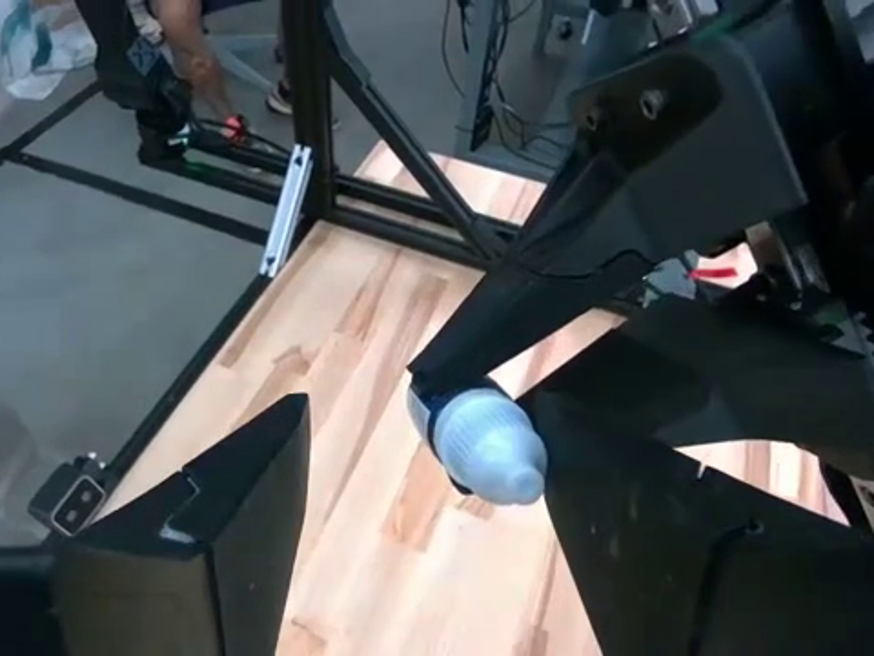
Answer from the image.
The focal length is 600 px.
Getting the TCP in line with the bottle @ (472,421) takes 0.3 inches right and 0.0 inches up.
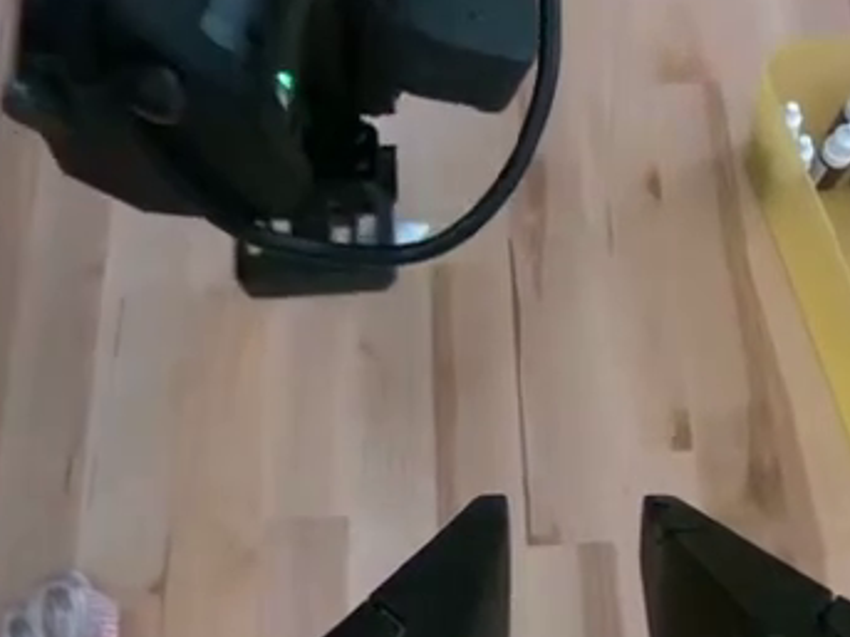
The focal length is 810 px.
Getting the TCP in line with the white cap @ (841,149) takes 6.4 inches right and 1.2 inches up.
